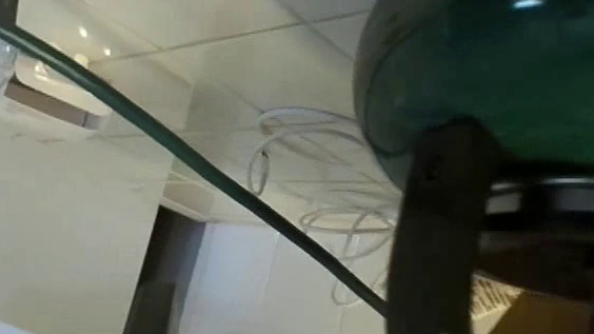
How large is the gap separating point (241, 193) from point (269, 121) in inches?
4.12

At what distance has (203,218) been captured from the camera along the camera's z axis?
0.919 metres

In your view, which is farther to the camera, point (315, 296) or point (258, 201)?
point (315, 296)

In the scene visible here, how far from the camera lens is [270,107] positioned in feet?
1.661

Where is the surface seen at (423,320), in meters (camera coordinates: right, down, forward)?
(0.034, 0.042, 0.211)

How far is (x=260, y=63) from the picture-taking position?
44.0 centimetres

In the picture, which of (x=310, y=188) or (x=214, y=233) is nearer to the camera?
(x=310, y=188)

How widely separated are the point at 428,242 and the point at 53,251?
65.9 centimetres

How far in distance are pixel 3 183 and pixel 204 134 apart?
0.282 metres

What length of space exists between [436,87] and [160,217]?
76.9 cm

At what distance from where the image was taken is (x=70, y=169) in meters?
0.808

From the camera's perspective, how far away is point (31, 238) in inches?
30.85

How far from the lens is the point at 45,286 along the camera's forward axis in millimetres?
798

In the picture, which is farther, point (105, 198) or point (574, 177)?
point (105, 198)

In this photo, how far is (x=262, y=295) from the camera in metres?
0.832

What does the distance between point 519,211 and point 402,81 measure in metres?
0.052

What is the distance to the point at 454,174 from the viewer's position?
221 millimetres

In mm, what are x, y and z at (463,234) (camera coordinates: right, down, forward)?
(46, 19, 216)

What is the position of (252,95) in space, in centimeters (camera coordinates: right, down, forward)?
(-2.9, -4.5, 49.0)

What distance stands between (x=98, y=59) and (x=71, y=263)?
377 mm

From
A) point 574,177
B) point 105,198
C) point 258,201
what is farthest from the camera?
point 105,198

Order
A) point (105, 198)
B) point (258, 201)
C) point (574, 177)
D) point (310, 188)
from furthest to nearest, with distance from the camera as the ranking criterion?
1. point (105, 198)
2. point (310, 188)
3. point (258, 201)
4. point (574, 177)

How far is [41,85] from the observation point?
48.5cm
